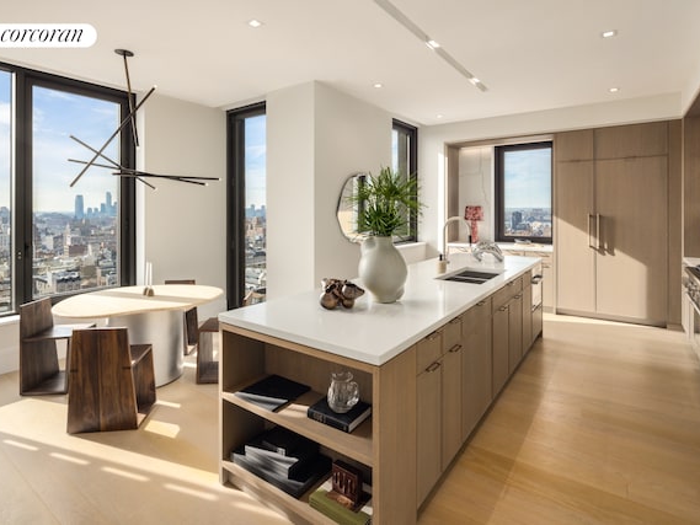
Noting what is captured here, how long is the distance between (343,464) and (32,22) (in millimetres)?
3560

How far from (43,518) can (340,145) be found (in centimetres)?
382

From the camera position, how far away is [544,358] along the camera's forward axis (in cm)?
379

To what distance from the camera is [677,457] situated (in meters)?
2.24

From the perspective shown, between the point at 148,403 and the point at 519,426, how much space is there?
2.47m

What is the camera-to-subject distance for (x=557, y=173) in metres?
5.35

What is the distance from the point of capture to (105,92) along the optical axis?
14.3 ft

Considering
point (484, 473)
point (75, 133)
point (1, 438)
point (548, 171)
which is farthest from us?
point (548, 171)

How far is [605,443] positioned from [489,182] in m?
4.53

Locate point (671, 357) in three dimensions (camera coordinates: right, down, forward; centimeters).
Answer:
(295, 87, 382)

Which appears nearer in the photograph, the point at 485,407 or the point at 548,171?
the point at 485,407

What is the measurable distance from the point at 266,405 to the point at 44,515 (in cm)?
106

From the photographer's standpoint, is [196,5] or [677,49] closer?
[196,5]

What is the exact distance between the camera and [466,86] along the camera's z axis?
4.41 meters

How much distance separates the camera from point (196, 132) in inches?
197

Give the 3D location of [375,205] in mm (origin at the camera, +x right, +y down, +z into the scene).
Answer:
(129, -279, 2080)

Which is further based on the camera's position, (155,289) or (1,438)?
(155,289)

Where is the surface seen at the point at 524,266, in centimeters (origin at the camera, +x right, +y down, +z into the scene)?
(149, 3, 357)

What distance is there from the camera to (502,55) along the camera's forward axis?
11.7ft

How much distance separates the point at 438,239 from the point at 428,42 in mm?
3841

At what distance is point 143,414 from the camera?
9.10 ft

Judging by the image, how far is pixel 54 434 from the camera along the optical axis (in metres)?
2.55

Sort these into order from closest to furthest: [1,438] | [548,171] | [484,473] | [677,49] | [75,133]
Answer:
[484,473] → [1,438] → [677,49] → [75,133] → [548,171]
